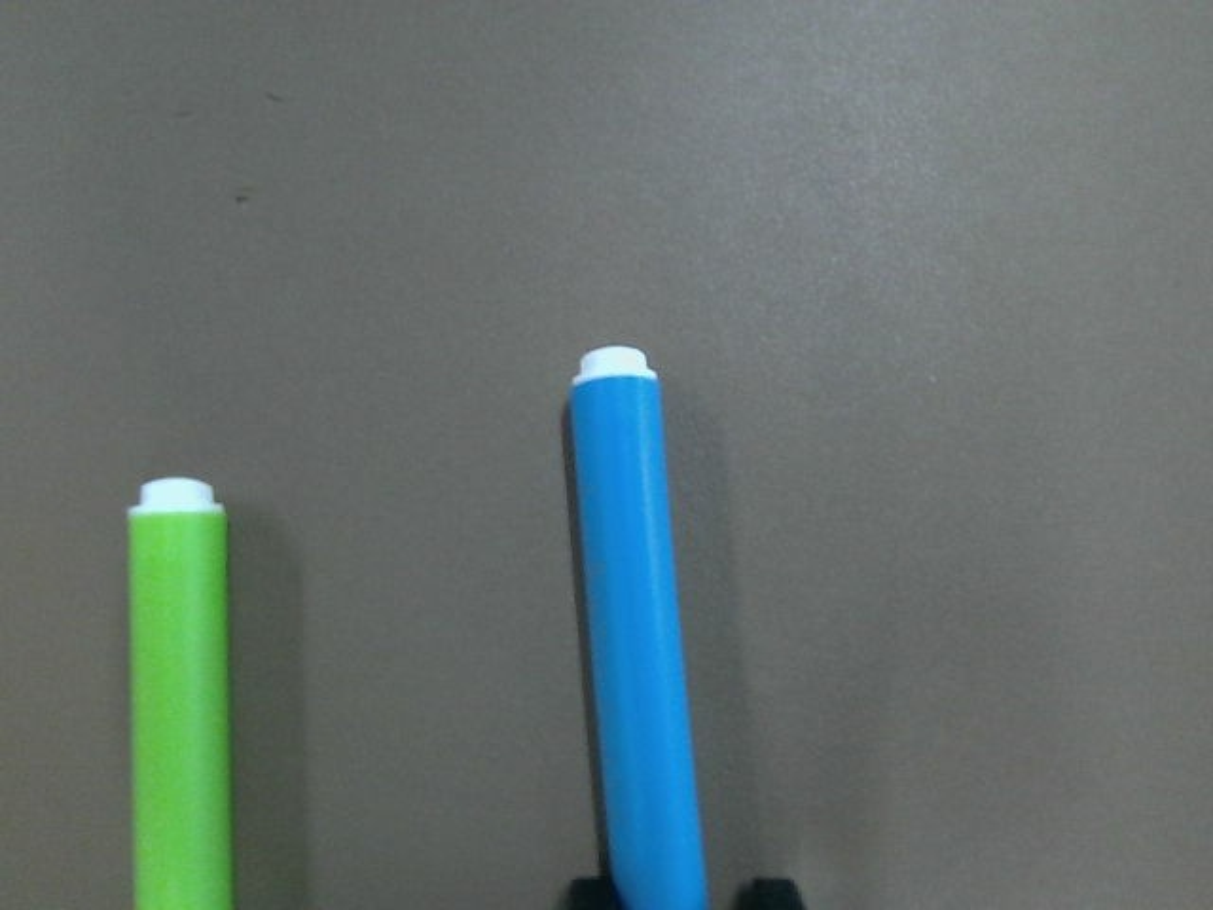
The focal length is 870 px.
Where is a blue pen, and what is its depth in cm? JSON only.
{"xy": [647, 759], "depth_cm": 14.0}
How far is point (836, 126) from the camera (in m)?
0.167
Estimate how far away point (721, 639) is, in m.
0.157
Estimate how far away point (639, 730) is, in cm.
14.1
